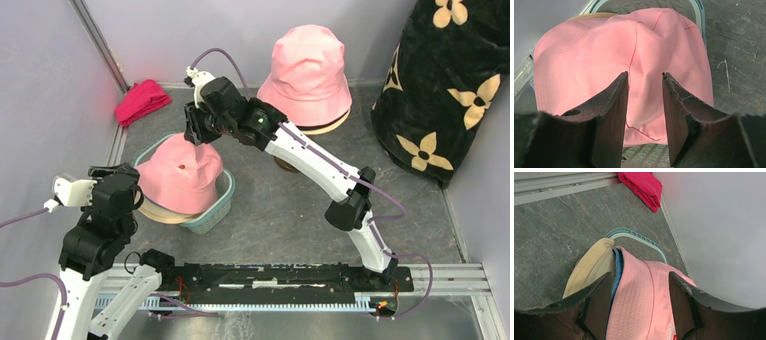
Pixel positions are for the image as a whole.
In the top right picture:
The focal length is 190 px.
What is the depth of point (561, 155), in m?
0.04
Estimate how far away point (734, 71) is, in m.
0.40
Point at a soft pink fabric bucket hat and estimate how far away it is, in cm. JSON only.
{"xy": [638, 52], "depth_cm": 18.8}
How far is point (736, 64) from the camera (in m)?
0.40
